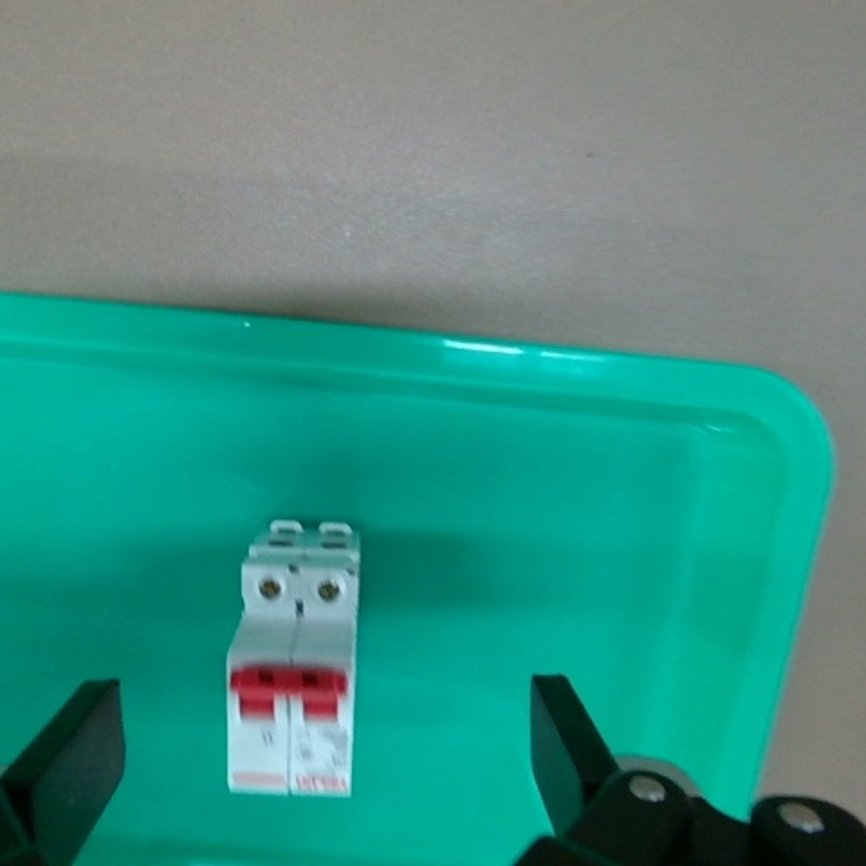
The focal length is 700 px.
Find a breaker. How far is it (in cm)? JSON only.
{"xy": [293, 644], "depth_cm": 19.8}
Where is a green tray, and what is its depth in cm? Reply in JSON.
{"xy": [36, 482], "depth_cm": 25.0}
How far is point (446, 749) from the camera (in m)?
0.27
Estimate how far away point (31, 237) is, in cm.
23.2
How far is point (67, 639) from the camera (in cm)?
26.4
